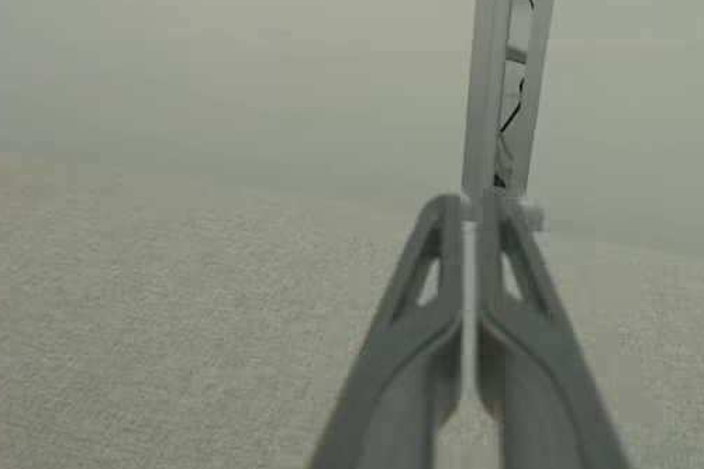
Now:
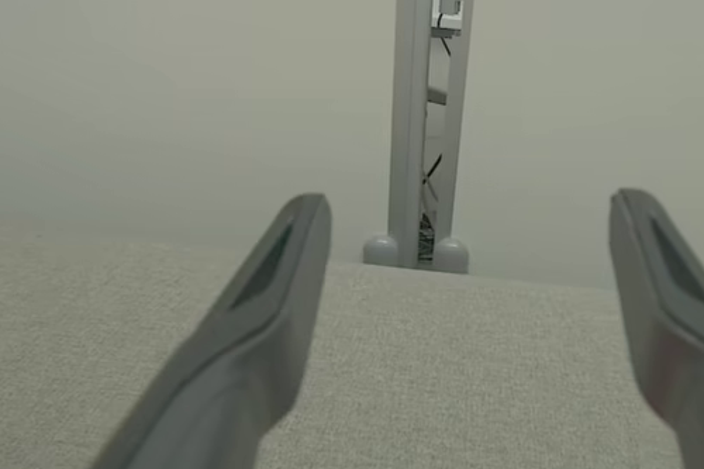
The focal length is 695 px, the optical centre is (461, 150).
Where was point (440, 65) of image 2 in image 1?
[521, 22]
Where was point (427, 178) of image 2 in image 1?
[501, 133]
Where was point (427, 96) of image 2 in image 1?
[506, 54]
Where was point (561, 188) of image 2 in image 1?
[644, 149]
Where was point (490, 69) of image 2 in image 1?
[575, 22]
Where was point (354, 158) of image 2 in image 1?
[429, 111]
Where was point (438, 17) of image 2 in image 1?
out of view
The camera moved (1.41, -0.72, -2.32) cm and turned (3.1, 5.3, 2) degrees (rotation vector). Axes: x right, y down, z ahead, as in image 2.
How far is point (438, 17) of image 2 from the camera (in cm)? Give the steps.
In image 1: out of view, so can't triangulate
Depth by eye ≈ 67.9 cm
